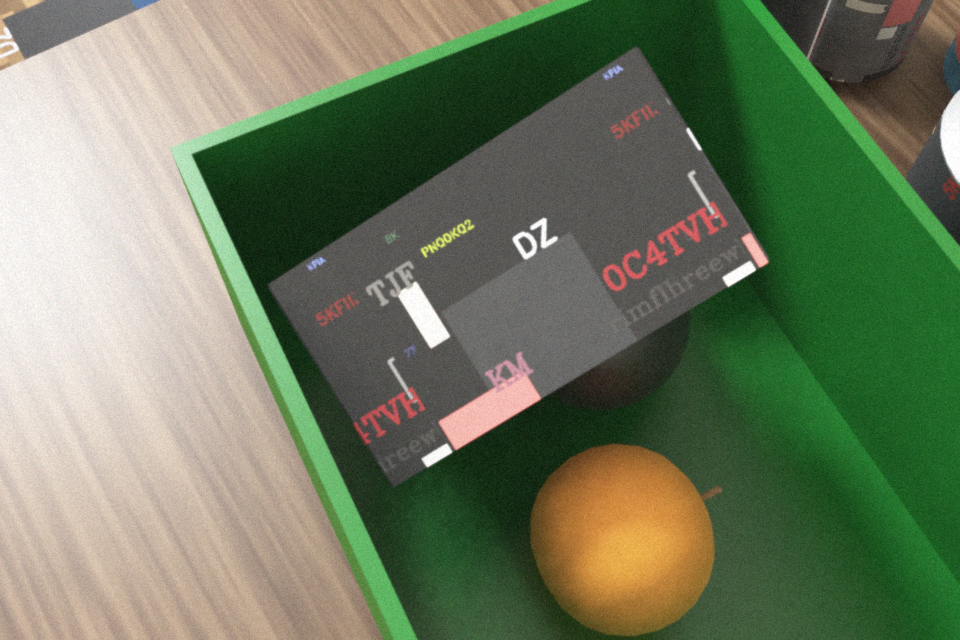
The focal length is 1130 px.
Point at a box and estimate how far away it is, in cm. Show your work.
Location: (518, 268)
Edge pixels: (329, 385), (703, 153)
Span in the image = √((703 - 329)² + (385 - 153)²) = 440 px
Physical span ≈ 12.7 cm
Distance = focal length · physical span / span in the image = 1130 · 12.7 / 440 = 32.6 cm
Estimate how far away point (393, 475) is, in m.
0.337
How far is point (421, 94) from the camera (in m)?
0.384
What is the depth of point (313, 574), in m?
0.414
